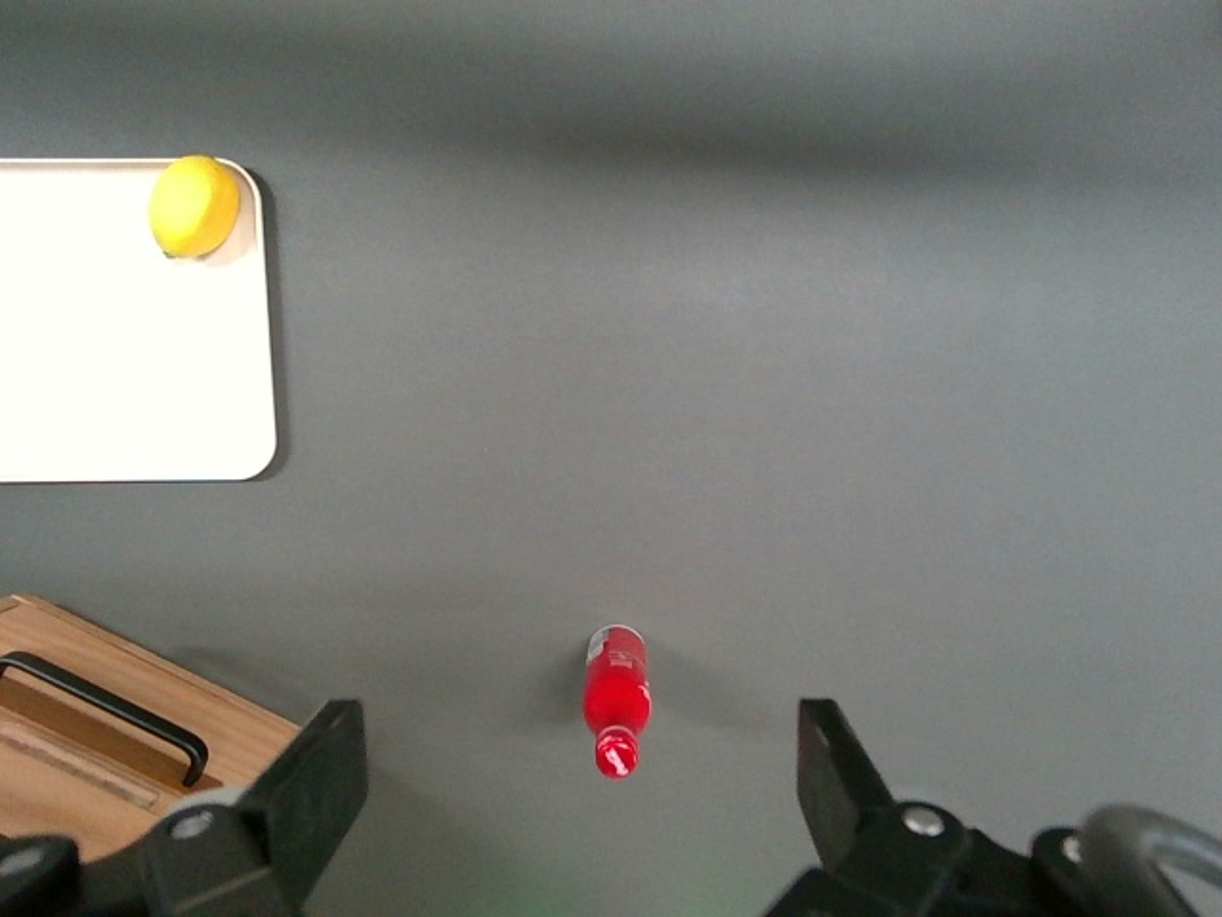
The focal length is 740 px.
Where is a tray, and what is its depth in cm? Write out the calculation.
Position in the image: (138, 352)
Endpoints: (138, 161), (138, 480)
Apparent size = 480 - 161 = 319 px
Actual size ≈ 27.1 cm
Depth = focal length · actual size / apparent size = 740 · 27.1 / 319 = 62.9 cm
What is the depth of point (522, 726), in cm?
66.7
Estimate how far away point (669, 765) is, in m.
0.675
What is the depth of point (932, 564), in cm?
66.6
